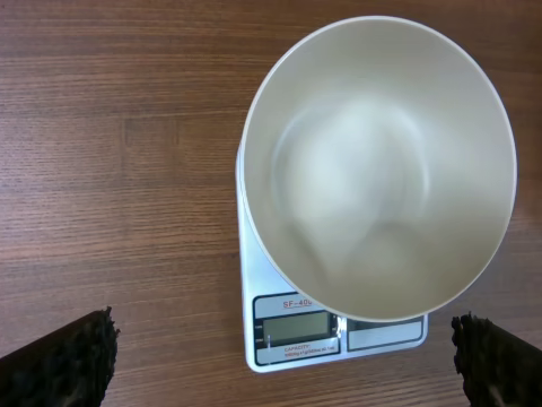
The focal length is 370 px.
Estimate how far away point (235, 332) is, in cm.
28.4
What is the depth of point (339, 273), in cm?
24.7
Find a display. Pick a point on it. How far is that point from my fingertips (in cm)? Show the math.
Where the fingertips would meet: at (291, 334), depth: about 9.5 cm
Display: at (305, 327), depth: about 27.7 cm
Ahead = object depth - fingertip depth = 27.7 - 9.5 = 18.2 cm
Right of the fingertips: about 0.9 cm
Down from the fingertips: about 5.9 cm
Distance = sqrt(ahead^2 + right^2 + down^2) = sqrt(18.2^2 + 0.9^2 + 5.9^2) = 19.2 cm
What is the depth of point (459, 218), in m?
0.24
